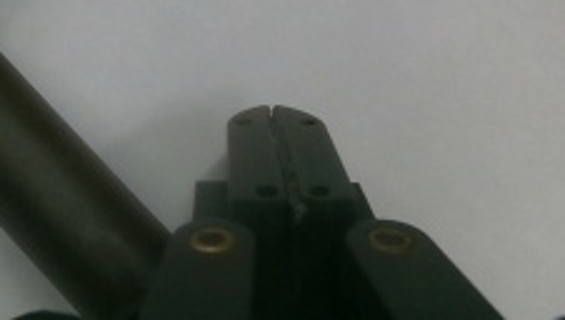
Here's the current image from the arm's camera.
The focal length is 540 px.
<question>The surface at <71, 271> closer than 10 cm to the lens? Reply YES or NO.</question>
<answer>YES</answer>
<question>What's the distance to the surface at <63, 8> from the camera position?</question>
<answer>Approximately 10.8 cm</answer>
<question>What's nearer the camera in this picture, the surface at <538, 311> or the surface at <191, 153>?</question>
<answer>The surface at <191, 153></answer>
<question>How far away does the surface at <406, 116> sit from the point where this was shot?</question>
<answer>Approximately 13.8 cm</answer>
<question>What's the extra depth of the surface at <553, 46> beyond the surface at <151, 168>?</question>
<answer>Approximately 6.2 cm</answer>
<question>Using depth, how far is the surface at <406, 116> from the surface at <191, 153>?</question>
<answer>Approximately 5.7 cm</answer>
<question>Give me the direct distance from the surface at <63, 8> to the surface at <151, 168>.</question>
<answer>Approximately 3.9 cm</answer>
